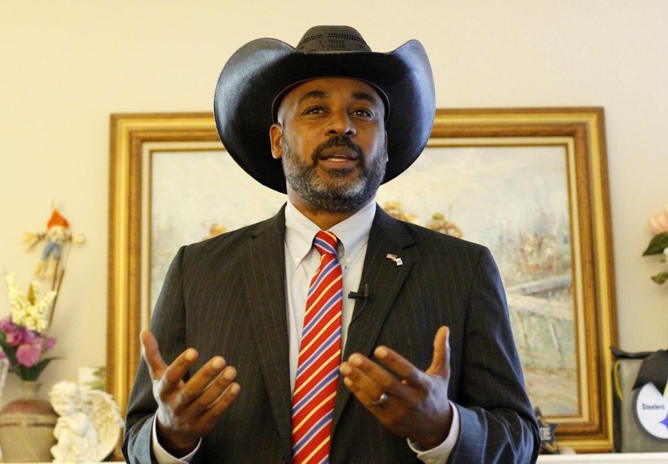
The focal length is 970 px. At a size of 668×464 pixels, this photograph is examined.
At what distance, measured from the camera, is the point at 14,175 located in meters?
3.18

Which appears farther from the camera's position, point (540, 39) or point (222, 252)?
point (540, 39)

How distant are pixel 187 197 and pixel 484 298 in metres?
1.68

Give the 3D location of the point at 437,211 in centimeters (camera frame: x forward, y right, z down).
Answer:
(316, 34, -7)

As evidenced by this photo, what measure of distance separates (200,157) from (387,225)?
4.94 feet

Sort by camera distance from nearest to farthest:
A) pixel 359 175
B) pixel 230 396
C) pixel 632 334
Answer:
pixel 230 396
pixel 359 175
pixel 632 334

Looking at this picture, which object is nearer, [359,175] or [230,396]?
[230,396]

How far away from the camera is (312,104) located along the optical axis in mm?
1823

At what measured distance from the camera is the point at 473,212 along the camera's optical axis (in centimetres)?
317

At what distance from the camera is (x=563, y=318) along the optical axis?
122 inches

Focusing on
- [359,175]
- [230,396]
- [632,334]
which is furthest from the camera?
[632,334]

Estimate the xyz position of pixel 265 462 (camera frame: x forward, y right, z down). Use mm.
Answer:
(1529, -108, 364)

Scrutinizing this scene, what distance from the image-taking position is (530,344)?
3.10m

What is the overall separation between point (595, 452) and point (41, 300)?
1.82 metres

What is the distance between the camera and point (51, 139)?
3.20 metres

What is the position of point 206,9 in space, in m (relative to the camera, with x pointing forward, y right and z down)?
(3.28, -0.43, -0.76)

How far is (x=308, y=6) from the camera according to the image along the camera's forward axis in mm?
3279

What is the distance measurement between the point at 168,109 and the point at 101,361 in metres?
0.85

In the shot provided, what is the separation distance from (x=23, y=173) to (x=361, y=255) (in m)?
1.80

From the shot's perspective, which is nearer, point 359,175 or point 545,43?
point 359,175

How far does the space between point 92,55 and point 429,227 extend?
1.27 m

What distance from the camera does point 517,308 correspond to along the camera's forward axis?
3123mm

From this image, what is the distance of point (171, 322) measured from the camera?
1.71 metres
